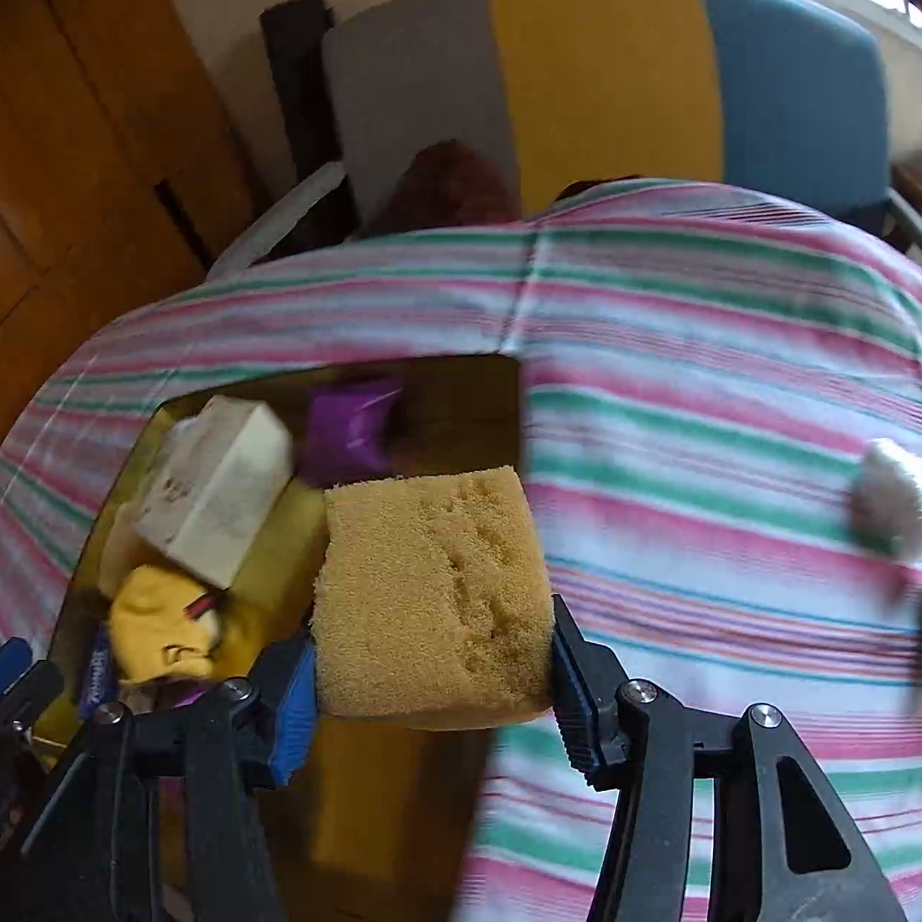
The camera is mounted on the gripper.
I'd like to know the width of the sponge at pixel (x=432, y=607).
5.9 centimetres
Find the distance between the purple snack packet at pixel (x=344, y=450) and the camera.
23.0 centimetres
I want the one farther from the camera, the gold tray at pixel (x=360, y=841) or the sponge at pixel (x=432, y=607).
the gold tray
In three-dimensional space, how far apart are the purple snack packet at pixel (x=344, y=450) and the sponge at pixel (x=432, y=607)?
14.2 centimetres
